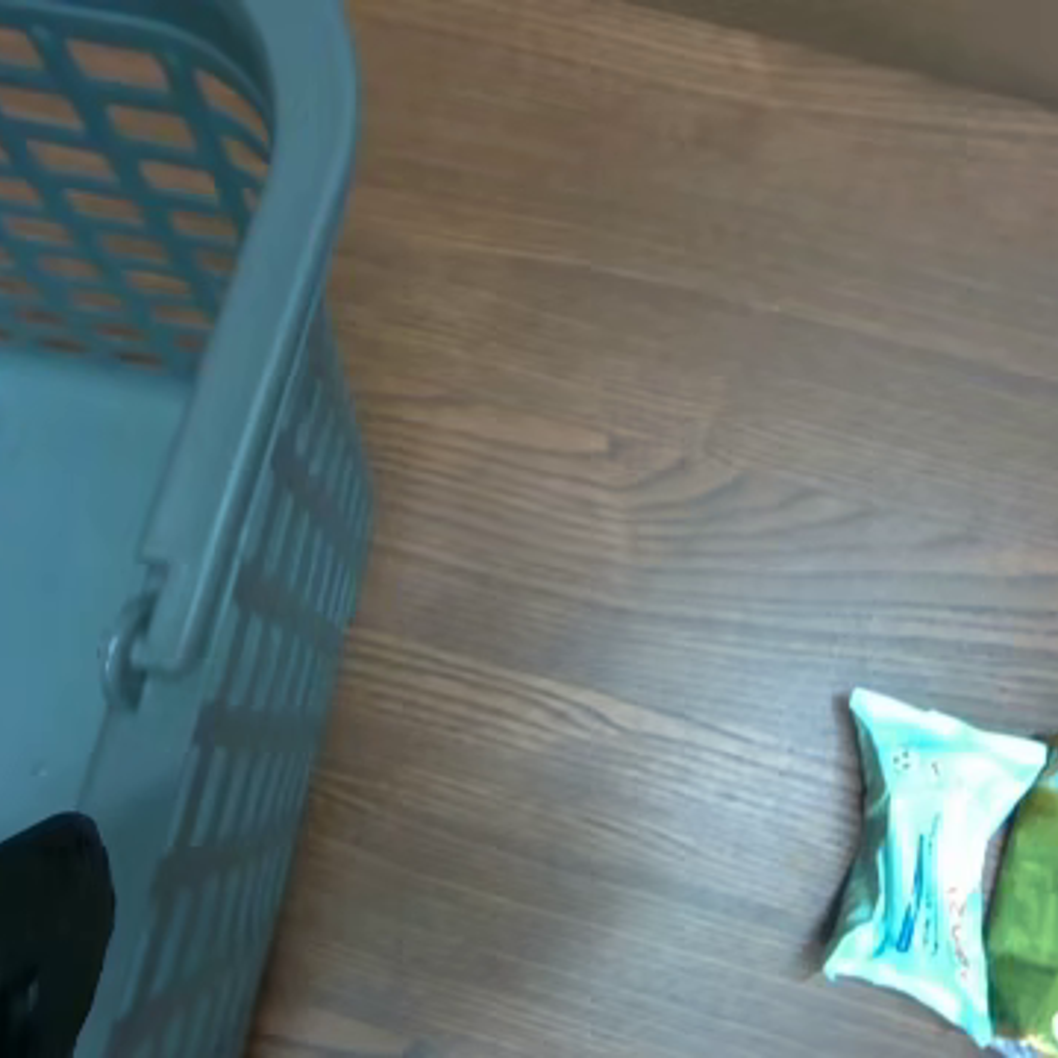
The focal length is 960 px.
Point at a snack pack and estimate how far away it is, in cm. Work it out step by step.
Pixel: (953, 774)
Edges: (896, 988), (950, 718)
Span in pixels = sqrt((950 - 896)**2 + (988 - 718)**2) = 275 px
Real span ~ 11.7 cm
Depth = focal length * real span / span in pixels = 960 * 11.7 / 275 = 40.8 cm
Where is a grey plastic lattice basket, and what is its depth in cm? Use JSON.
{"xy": [13, 480], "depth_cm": 45.6}
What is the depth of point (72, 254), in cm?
36.1
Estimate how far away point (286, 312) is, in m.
0.184
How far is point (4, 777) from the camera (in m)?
0.423
